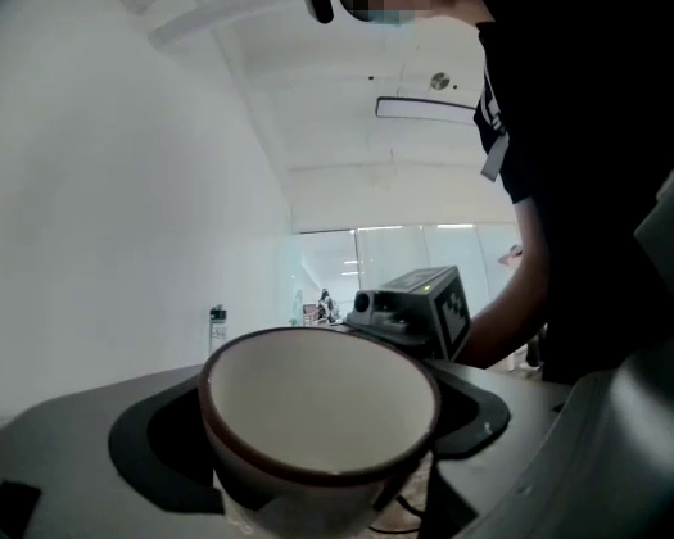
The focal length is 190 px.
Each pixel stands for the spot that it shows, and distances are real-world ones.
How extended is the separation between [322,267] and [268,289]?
187.1 cm

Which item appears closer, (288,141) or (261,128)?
(261,128)

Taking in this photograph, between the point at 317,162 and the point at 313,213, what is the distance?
91.7 cm

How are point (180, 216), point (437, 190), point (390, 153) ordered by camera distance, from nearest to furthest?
1. point (180, 216)
2. point (390, 153)
3. point (437, 190)

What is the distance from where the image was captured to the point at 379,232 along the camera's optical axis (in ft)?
11.24

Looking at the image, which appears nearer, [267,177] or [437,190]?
[267,177]

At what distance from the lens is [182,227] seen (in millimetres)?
612

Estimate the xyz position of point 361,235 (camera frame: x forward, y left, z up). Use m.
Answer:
(3.394, -0.437, 0.604)

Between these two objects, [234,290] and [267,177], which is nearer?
[234,290]

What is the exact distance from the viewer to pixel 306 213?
3.24 meters

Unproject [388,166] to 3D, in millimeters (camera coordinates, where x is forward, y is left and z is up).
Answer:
(3311, -980, 1923)

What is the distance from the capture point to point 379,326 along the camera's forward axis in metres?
0.17

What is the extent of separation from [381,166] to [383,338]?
12.504 ft

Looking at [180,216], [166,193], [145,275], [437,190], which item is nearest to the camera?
[145,275]

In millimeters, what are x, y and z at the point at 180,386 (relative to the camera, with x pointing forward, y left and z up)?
(61, 67, -52)

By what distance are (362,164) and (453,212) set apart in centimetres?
199.7

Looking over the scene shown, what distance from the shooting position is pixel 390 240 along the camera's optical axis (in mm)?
3445

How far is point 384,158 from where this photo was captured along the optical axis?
3.12 meters

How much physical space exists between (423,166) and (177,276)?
4.11 meters

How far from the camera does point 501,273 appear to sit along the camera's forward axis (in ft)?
11.07

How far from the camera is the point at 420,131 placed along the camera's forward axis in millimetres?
2520

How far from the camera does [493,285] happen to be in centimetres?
335.4

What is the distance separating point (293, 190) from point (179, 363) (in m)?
3.19
